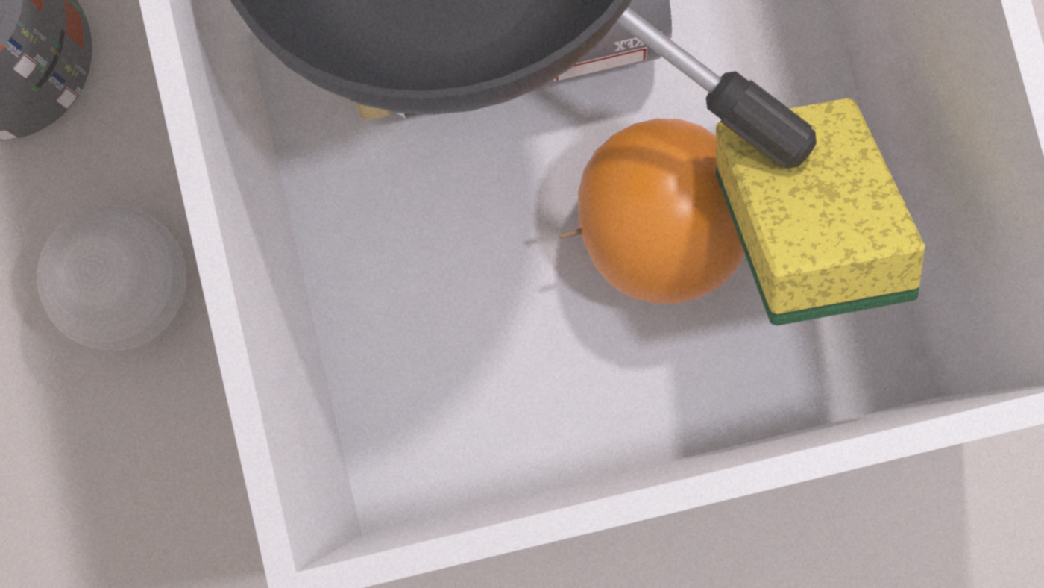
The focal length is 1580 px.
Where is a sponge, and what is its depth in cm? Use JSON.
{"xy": [822, 220], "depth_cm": 61.5}
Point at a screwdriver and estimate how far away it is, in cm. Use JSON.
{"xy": [735, 101], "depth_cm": 62.0}
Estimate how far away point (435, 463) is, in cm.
74.7
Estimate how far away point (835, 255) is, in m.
0.602
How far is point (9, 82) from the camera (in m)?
0.686
